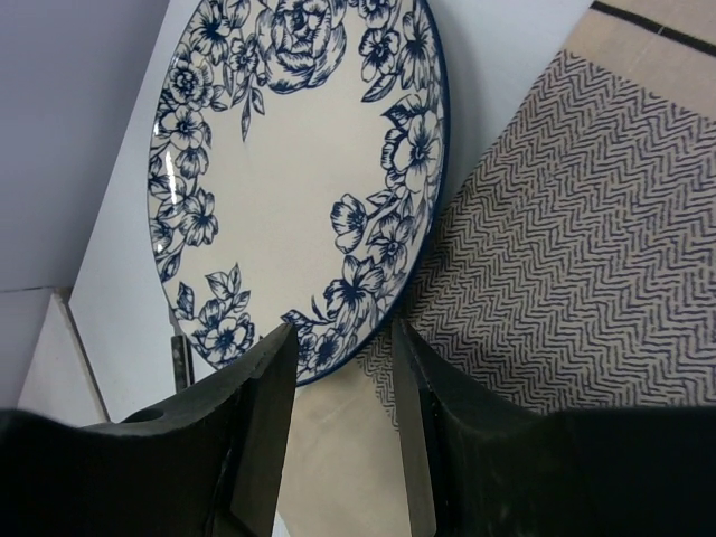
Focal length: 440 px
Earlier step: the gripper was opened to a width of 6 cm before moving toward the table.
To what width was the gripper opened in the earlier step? 6 cm
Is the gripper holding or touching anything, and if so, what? The edge of the plate
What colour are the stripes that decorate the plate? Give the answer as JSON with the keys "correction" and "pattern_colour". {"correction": "The plate is decorated with flowers and leaves, not stripes.", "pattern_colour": "dark blue"}
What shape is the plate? Round
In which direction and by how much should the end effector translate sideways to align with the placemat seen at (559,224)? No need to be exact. Looks like 69 millimetres to the right.
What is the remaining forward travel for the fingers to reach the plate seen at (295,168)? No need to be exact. Around 102 millimetres to go.
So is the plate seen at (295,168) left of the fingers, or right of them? Hmm, left.
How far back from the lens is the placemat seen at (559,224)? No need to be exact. 141 millimetres from the camera.
